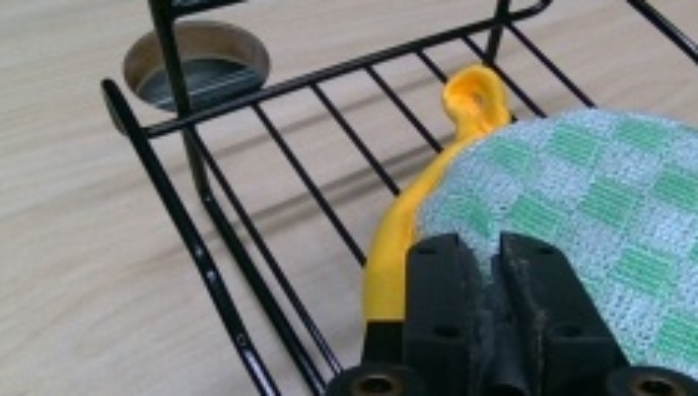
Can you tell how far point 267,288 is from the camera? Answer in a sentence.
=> Point 267,288 appears at a camera distance of 17.8cm.
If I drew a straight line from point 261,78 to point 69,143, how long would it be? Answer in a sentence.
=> Point 261,78 and point 69,143 sit about 6.6cm from each other.
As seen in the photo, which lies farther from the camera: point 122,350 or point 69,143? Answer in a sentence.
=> When point 122,350 and point 69,143 are compared by camera distance, the farther is point 69,143.
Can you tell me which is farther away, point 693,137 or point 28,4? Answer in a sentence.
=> Of point 693,137 and point 28,4, the more distant from the viewpoint is point 28,4.
